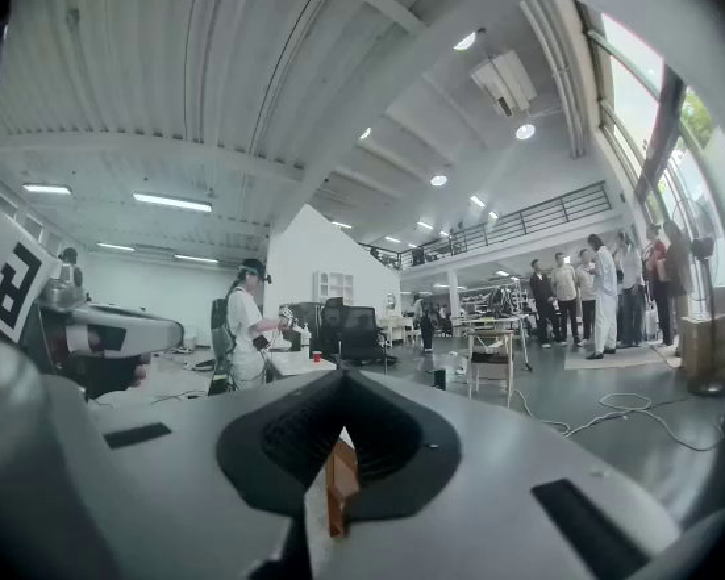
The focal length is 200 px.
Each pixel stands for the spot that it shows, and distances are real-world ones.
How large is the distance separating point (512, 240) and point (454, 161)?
3353 mm

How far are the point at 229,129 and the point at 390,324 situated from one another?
5.09 meters

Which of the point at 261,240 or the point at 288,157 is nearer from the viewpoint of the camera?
the point at 288,157

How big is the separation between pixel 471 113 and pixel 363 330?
591.1cm

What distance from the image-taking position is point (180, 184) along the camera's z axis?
1.99 metres

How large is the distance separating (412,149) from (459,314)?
5.48m

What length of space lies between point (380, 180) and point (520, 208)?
15.739 feet

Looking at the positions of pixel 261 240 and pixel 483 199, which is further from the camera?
pixel 483 199

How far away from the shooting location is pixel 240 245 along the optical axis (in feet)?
14.84

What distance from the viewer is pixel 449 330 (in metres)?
6.32

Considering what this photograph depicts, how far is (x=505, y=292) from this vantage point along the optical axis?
220.0 centimetres

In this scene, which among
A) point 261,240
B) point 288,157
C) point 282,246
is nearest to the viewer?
point 288,157

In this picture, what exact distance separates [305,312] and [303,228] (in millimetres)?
2232

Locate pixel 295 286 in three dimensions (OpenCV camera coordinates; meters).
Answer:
(-1.361, -0.070, 3.930)

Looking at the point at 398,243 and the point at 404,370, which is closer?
the point at 404,370

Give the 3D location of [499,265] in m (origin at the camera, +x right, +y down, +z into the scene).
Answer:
(4.140, -0.689, 5.420)

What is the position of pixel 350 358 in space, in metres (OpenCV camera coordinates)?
(-0.120, 0.721, 2.064)

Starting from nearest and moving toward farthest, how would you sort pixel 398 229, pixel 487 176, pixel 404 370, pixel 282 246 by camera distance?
pixel 404 370 → pixel 282 246 → pixel 487 176 → pixel 398 229

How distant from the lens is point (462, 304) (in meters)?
6.05

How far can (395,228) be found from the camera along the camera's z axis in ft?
27.73

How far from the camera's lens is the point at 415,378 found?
99.75 inches

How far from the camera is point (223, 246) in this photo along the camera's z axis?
4.43 meters

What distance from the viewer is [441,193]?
6.62 meters
